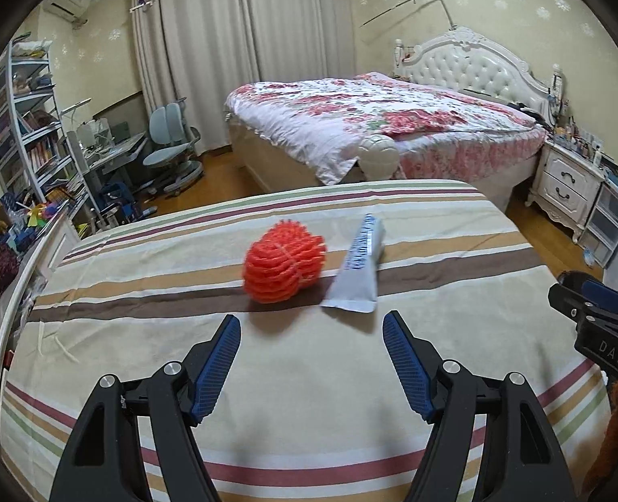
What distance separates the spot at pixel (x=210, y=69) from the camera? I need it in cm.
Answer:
around 183.0 centimetres
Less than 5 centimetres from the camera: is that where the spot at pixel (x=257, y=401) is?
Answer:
no
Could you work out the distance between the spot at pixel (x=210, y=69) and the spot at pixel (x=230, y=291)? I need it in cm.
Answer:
around 263.0 centimetres
